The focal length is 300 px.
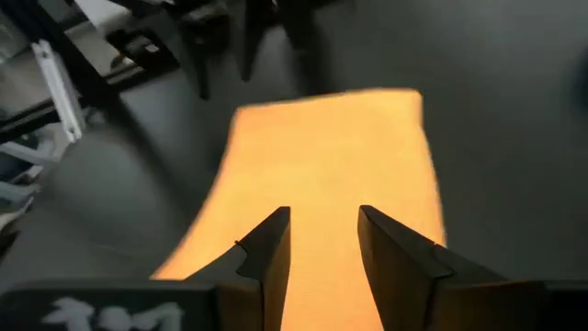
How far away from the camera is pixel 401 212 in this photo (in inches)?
6.75

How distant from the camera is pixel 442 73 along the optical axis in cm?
25.1

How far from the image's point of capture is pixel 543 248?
0.137m

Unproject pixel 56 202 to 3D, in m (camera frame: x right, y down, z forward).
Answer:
(-0.246, 0.037, 0.305)

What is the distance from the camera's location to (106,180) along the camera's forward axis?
30.5cm

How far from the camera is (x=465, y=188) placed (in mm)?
171

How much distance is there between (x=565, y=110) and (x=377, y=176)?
12.3 centimetres

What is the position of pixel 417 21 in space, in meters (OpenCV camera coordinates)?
(0.135, -0.160, 0.326)

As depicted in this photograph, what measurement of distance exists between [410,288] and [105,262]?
235mm

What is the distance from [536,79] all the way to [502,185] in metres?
0.104

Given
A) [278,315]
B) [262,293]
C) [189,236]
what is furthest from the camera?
[189,236]

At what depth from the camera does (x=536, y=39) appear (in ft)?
0.791

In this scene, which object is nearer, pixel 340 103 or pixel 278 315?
pixel 278 315

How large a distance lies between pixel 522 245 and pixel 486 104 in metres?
0.111

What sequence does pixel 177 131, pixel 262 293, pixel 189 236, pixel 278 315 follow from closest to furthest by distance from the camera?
pixel 262 293 < pixel 278 315 < pixel 189 236 < pixel 177 131

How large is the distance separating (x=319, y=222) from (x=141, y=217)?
6.18 inches

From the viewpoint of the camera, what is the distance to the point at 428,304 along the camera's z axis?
0.199 feet

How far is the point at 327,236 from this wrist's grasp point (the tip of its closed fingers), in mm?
71

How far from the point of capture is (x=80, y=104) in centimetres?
46.2

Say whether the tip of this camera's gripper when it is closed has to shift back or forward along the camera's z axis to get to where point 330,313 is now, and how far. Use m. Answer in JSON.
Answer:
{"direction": "forward", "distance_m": 0.036}

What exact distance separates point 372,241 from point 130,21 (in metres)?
0.278

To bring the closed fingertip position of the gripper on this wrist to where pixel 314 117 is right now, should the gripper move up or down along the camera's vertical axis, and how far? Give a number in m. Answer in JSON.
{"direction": "up", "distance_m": 0.061}

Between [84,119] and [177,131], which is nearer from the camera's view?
[177,131]

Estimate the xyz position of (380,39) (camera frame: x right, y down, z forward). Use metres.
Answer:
(0.094, -0.139, 0.325)

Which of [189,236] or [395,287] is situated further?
[189,236]

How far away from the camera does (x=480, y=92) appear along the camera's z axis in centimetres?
22.0

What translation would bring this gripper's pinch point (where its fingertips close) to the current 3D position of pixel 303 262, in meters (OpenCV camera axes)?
(-0.006, 0.036, 0.061)
